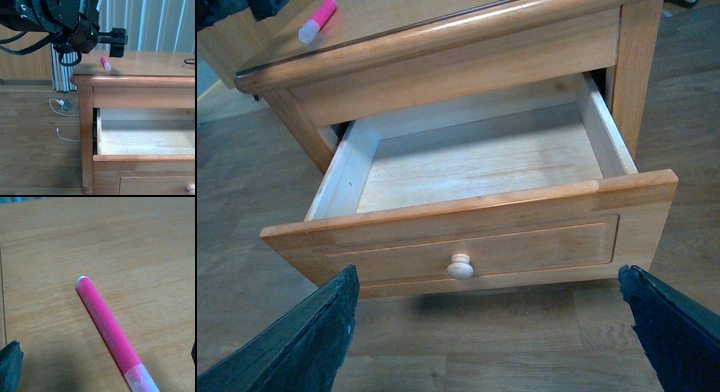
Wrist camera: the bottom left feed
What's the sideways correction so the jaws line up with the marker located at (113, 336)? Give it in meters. 0.013 m to the right.
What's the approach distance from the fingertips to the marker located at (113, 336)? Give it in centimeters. 4.5 cm.
